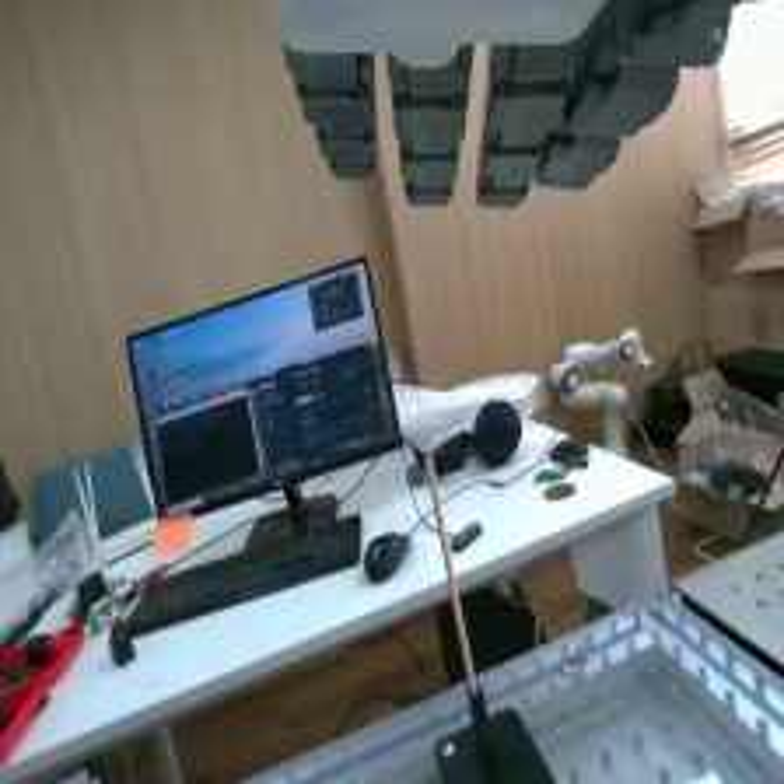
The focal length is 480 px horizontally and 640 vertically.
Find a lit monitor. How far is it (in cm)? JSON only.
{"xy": [267, 386], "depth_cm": 105.4}
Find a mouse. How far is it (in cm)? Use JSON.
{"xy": [386, 558], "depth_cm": 77.9}
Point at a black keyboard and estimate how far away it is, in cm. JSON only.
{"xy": [243, 575], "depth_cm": 89.8}
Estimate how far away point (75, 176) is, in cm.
253.5
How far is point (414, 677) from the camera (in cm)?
177.9
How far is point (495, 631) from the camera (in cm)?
108.0
